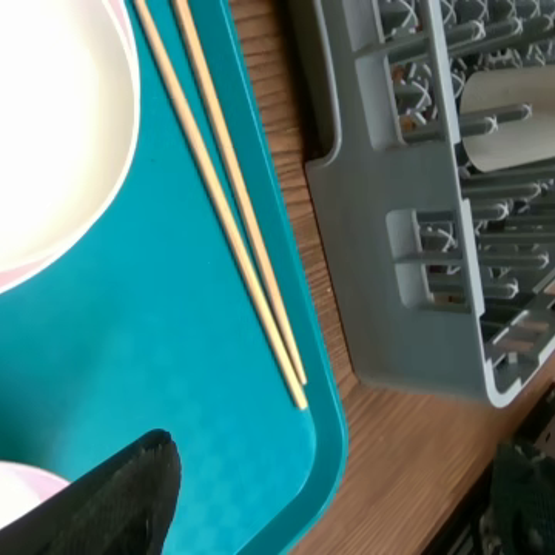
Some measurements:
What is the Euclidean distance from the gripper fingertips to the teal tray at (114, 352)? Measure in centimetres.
17.0 centimeters
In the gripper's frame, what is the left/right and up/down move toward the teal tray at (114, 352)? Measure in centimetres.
10.2 centimeters to the left; 6.0 centimeters down
